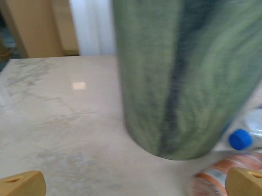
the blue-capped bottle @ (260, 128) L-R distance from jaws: right by 8 inches
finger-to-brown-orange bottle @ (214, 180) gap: 6 inches
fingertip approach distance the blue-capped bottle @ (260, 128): 7 inches
